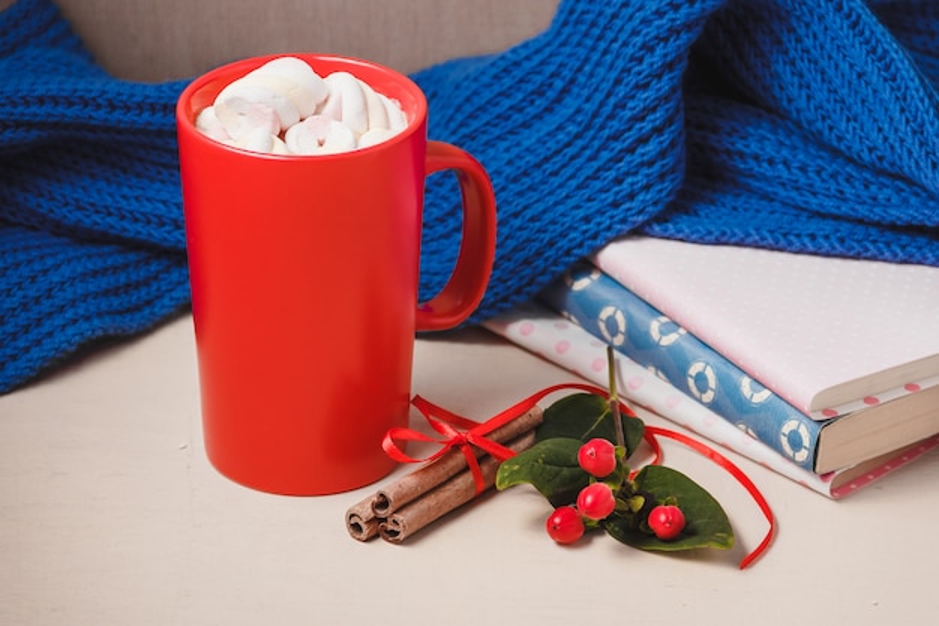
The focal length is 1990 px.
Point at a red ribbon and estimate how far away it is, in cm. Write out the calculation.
Location: (504, 452)
Edge pixels: (393, 428), (762, 494)
Size in pixels = √((762 − 393)² + (494 − 428)²) = 375 px
Real size ≈ 13.0 cm
Depth = focal length × real size / size in pixels = 1990 × 13.0 / 375 = 69.0 cm
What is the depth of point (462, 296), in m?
0.720
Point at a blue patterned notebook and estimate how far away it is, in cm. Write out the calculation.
Location: (683, 359)
Edge pixels: (557, 281), (815, 449)
Size in pixels = √((815 − 557)² + (449 − 281)²) = 308 px
Real size ≈ 11.3 cm
Depth = focal length × real size / size in pixels = 1990 × 11.3 / 308 = 73.0 cm
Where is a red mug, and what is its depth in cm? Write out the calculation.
Location: (317, 288)
Edge pixels: (287, 493), (350, 60)
Size in pixels = √((350 − 287)² + (493 − 60)²) = 438 px
Real size ≈ 14.5 cm
Depth = focal length × real size / size in pixels = 1990 × 14.5 / 438 = 65.9 cm
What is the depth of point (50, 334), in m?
0.741
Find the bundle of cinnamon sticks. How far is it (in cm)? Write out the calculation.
Location: (435, 487)
Edge pixels: (353, 536), (542, 419)
Size in pixels = √((542 − 353)² + (536 − 419)²) = 222 px
Real size ≈ 7.5 cm
Depth = focal length × real size / size in pixels = 1990 × 7.5 / 222 = 67.2 cm
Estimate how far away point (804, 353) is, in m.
0.692
